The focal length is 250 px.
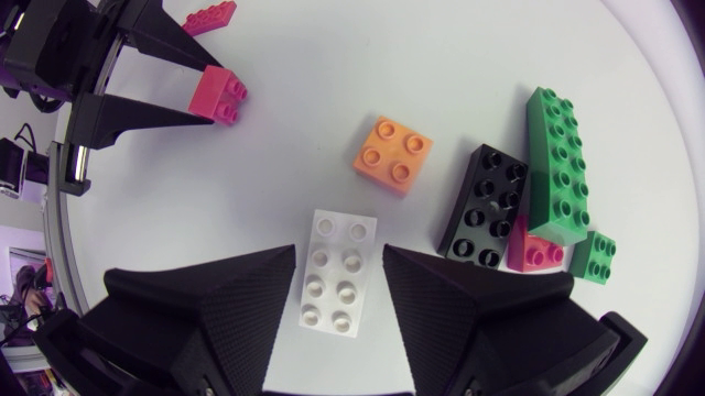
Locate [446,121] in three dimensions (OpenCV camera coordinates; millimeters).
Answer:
(63, -39, 140)

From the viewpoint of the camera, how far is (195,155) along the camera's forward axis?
164 mm

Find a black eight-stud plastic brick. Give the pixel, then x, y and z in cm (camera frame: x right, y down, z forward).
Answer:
[484, 204], at (7.1, 1.0, 11.2)

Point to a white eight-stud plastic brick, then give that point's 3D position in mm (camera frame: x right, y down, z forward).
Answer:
(335,273), at (-4, 51, 138)

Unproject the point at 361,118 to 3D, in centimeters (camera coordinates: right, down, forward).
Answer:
(1.1, -4.1, 14.9)

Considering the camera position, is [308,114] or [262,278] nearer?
[262,278]

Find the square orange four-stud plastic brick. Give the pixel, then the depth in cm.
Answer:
(393, 154), 12.2 cm

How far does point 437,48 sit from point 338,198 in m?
0.125

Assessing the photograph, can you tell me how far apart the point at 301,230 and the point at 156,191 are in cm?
13.4

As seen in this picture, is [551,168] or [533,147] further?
[533,147]

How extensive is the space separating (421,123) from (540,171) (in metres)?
0.076

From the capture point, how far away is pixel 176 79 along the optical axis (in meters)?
0.185

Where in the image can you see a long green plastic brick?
[560, 165]

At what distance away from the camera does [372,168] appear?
12.3cm

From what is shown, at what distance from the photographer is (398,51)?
15.3 centimetres

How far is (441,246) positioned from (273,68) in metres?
0.163

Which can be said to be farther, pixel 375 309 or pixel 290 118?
pixel 290 118

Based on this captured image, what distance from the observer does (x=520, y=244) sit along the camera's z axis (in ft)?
0.353

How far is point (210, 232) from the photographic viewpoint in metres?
0.153

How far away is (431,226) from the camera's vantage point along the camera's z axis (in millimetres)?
133

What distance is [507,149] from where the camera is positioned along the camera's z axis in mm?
132
